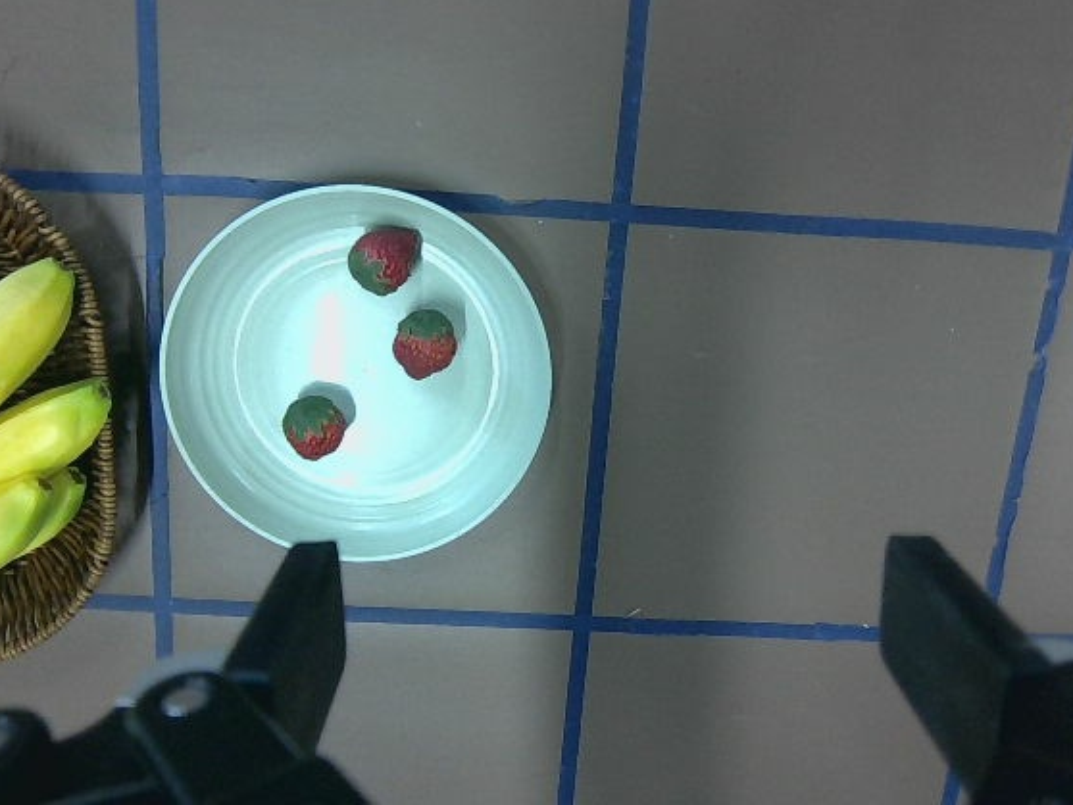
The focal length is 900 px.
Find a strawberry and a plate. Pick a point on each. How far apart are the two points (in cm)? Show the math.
Strawberry: pixel (383, 258), depth ≈ 42.9 cm
Plate: pixel (268, 325), depth ≈ 46.7 cm
Offset in the image plane ≈ 7.4 cm
Depth offset = 46.7 − 42.9 = 3.8 cm
Straight-line distance = √(offset in the image plane² + depth offset²) = √(7.4² + 3.8²) = 8.3 cm
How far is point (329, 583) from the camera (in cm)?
13.6
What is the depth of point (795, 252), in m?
0.475
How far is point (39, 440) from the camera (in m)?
0.416
